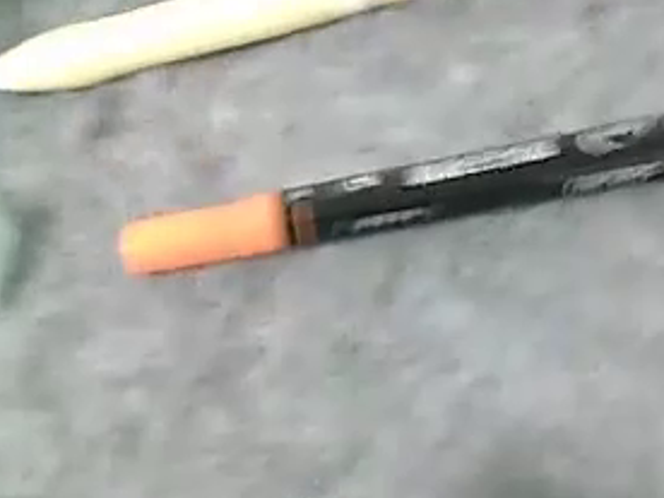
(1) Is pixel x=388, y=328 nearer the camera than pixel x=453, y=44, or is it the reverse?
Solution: pixel x=388, y=328
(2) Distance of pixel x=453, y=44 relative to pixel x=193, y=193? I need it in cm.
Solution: 5.8 cm
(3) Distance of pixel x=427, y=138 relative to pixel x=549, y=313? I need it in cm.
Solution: 4.2 cm
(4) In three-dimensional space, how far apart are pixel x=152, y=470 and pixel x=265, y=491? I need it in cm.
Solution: 1.9 cm
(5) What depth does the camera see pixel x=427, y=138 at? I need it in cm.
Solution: 20.4 cm
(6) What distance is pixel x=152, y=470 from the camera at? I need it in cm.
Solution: 17.7 cm
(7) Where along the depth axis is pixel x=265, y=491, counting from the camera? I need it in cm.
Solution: 17.3 cm
